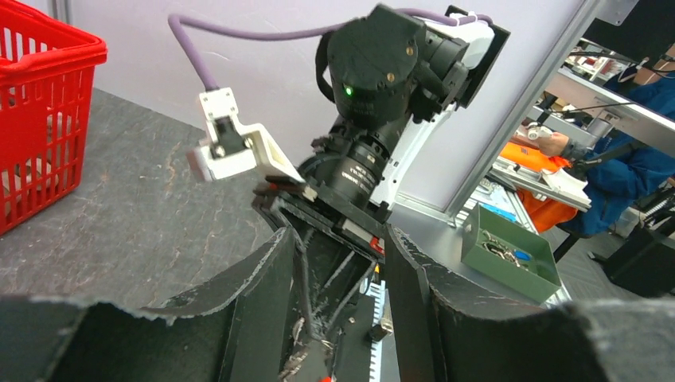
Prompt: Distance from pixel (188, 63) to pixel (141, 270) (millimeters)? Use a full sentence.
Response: From pixel (141, 270) to pixel (188, 63) it is 524 mm.

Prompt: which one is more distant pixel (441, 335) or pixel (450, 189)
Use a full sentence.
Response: Out of pixel (441, 335) and pixel (450, 189), the one further from the camera is pixel (450, 189).

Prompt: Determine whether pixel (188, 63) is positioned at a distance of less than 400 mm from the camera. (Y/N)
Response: N

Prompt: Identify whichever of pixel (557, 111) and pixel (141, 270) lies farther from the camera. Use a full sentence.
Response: Of pixel (557, 111) and pixel (141, 270), the more remote from the camera is pixel (557, 111).

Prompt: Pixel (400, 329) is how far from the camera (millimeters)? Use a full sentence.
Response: In camera coordinates, pixel (400, 329) has a depth of 108 mm.

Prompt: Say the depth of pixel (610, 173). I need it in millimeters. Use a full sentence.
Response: Along the camera's viewing axis, pixel (610, 173) is 1246 mm out.

